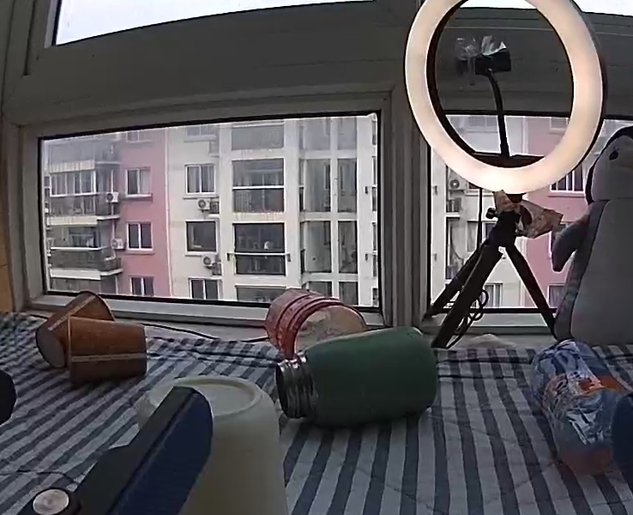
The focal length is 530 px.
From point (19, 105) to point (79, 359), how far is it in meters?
0.584

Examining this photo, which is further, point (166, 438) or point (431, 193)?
point (431, 193)

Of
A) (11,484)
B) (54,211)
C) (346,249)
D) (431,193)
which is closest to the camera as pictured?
(11,484)

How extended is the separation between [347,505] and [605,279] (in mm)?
443

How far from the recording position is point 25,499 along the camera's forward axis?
0.295 m

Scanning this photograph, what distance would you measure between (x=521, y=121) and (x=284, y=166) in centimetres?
35.5

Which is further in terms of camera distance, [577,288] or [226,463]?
[577,288]

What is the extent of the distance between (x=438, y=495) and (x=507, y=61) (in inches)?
20.28

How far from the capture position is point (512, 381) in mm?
493

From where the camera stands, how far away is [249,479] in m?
0.235

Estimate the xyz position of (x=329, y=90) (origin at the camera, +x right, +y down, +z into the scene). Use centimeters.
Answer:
(1.4, -22.8, 70.5)

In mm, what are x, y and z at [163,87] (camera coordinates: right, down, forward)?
(-240, -252, 756)

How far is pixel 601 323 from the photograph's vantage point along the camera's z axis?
0.569 metres

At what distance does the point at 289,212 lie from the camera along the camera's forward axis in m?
0.805

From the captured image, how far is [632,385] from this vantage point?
0.439 m

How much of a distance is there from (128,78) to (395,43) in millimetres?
419

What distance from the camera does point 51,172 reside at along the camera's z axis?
0.903m

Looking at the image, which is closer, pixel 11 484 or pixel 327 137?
pixel 11 484

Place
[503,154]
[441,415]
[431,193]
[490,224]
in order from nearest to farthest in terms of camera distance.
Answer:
[441,415], [503,154], [490,224], [431,193]

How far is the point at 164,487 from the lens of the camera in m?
0.094

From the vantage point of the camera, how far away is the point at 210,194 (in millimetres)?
832

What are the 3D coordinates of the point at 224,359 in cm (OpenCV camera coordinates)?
(-10.7, 11.5, 59.3)

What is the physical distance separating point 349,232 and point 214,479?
1.923 ft
